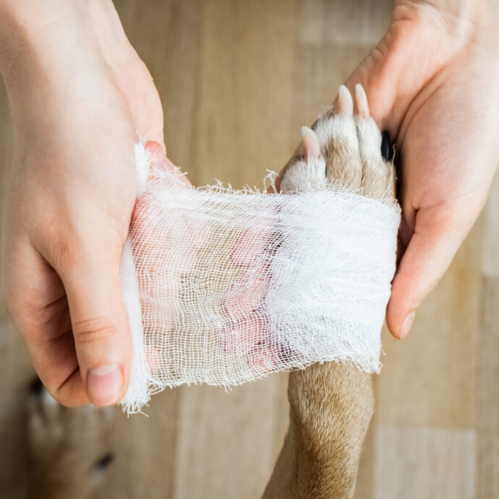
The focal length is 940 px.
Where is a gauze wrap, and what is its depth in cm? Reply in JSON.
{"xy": [252, 281], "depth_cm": 43.2}
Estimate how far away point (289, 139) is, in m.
0.62
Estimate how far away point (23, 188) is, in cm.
41.3
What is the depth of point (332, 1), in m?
0.63
